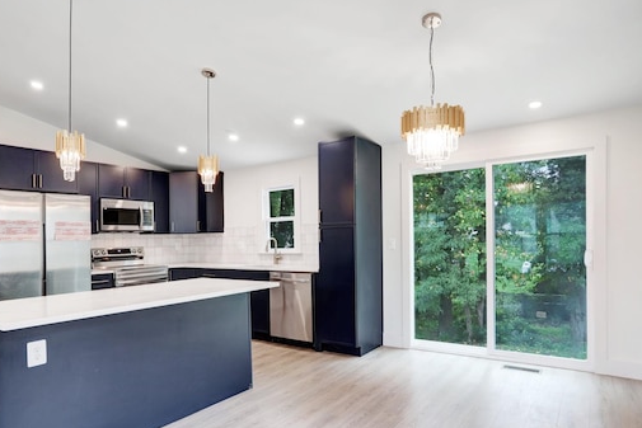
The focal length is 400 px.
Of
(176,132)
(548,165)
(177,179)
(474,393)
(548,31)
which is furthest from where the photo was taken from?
(177,179)

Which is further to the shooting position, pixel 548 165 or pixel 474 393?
pixel 548 165

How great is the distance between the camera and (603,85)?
320 cm

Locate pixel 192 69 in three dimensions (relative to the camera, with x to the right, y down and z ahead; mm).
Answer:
(-1106, -1235, 3468)

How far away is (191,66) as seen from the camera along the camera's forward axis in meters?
3.43

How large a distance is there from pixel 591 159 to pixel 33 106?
567 centimetres

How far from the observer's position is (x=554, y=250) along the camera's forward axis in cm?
385

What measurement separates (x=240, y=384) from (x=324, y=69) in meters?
2.63

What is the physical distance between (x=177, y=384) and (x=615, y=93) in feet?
13.1

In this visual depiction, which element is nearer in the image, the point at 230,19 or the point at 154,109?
the point at 230,19

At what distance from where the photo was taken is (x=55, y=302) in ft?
7.51

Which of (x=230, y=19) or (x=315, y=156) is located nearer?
(x=230, y=19)

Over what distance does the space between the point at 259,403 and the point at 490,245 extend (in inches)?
106

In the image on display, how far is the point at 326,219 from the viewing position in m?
4.42

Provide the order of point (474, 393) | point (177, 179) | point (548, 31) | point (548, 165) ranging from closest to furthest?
point (548, 31)
point (474, 393)
point (548, 165)
point (177, 179)

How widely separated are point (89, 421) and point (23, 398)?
41cm

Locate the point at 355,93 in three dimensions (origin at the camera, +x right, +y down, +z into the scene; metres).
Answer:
(0.29, -1.05, 3.60)

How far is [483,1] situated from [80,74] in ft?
11.1

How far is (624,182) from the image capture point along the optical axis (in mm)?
3496

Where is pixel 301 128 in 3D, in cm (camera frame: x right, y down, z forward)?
(-21, -92, 440)

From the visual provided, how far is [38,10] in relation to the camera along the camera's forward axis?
288cm

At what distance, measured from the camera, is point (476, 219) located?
426 cm

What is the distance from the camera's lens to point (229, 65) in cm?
335
